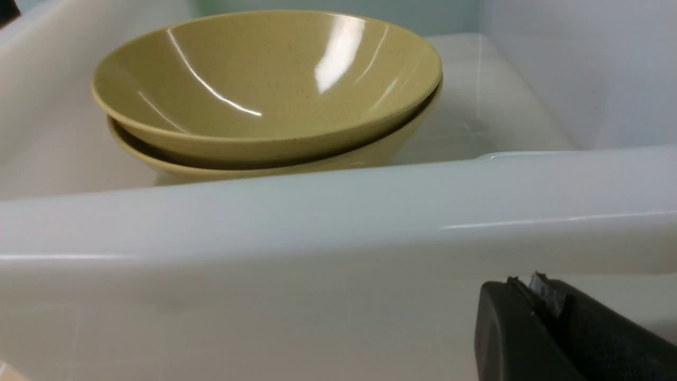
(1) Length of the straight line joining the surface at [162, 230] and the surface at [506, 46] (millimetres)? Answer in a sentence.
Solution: As the crow flies, the surface at [162, 230] to the surface at [506, 46] is 479 millimetres.
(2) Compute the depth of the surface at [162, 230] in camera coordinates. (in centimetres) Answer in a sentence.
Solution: The camera sees the surface at [162, 230] at a depth of 12.5 centimetres.
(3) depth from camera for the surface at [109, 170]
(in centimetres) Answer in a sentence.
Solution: The range from the camera to the surface at [109, 170] is 32.0 centimetres.
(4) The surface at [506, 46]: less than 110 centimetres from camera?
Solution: yes
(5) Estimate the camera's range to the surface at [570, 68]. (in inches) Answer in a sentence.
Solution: From the viewpoint of this photo, the surface at [570, 68] is 15.3 inches away.
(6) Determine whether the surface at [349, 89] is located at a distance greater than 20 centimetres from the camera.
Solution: yes
